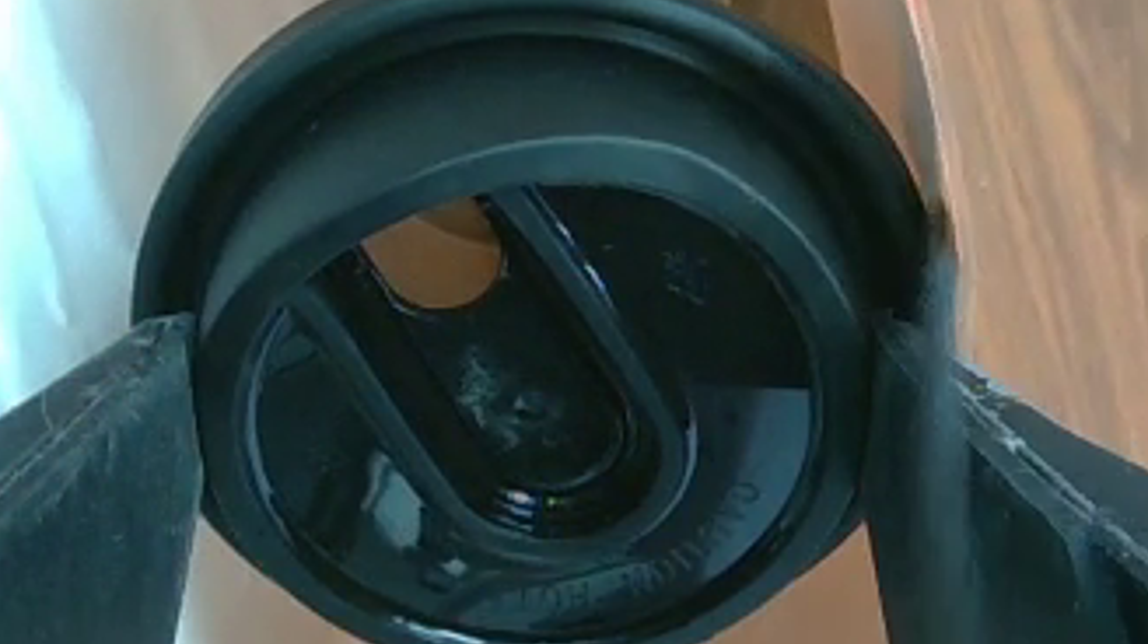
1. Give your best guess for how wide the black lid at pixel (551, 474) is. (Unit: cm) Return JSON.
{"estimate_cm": 7.9}
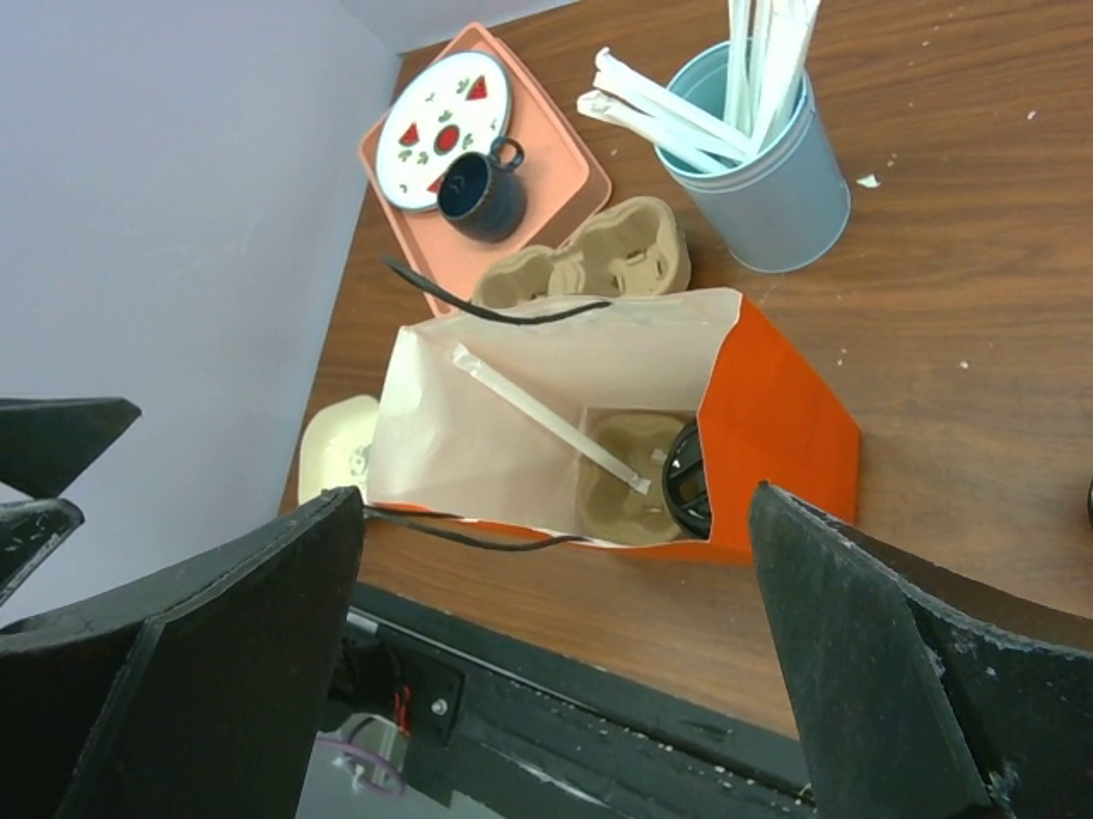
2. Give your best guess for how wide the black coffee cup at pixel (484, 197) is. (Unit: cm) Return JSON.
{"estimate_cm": 8.9}
